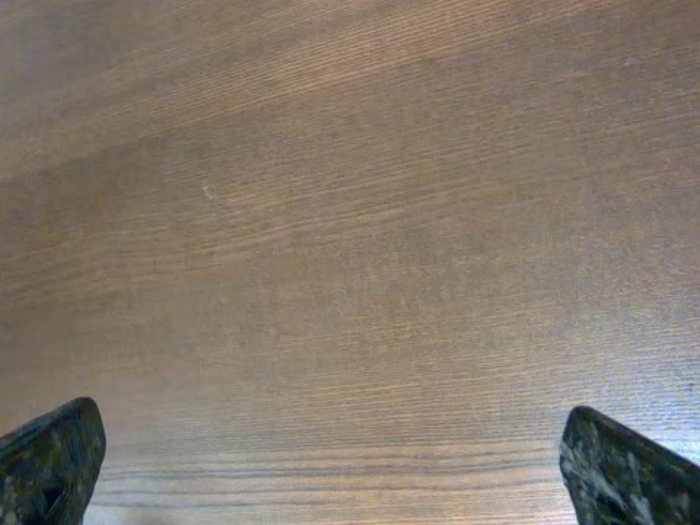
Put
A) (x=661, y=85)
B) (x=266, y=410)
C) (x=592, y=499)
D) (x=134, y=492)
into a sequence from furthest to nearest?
1. (x=134, y=492)
2. (x=266, y=410)
3. (x=661, y=85)
4. (x=592, y=499)

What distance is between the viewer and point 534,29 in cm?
28.8

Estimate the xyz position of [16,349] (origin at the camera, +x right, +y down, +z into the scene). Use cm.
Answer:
(-26.9, 7.0, 37.1)

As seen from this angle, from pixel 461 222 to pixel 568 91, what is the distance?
0.10m

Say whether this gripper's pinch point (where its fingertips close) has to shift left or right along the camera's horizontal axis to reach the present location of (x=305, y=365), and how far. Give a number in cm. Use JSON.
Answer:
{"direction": "left", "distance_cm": 2.7}

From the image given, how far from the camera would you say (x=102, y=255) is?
35.3 centimetres

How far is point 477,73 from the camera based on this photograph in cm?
29.5

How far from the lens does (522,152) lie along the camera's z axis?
0.29m

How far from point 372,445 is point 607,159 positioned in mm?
227

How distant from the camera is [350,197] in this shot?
313mm

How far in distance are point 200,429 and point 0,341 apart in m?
0.19

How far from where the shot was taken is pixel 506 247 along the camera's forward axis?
29.2 centimetres

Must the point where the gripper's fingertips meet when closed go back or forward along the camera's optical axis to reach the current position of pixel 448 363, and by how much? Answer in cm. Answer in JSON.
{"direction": "forward", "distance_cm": 20.4}

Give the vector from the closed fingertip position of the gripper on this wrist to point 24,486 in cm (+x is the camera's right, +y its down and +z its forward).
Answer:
(-4.6, -0.1, -2.6)

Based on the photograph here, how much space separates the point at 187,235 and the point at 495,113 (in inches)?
8.80

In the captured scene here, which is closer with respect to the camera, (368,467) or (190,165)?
(368,467)

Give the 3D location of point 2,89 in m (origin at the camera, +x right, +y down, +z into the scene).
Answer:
(-0.284, -0.141, 0.374)

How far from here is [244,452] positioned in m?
0.33

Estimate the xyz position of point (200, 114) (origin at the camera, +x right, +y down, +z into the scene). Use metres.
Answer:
(-0.107, -0.106, 0.335)

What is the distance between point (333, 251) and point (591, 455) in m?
0.24

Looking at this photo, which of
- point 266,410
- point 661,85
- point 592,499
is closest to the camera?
point 592,499

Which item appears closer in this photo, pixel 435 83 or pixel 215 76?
pixel 435 83

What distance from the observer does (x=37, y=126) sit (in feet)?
1.20

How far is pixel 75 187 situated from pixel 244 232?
0.15 m

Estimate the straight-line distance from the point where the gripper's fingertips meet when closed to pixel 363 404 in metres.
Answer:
0.22

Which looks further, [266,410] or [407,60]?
[266,410]

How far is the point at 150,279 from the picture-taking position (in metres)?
0.34
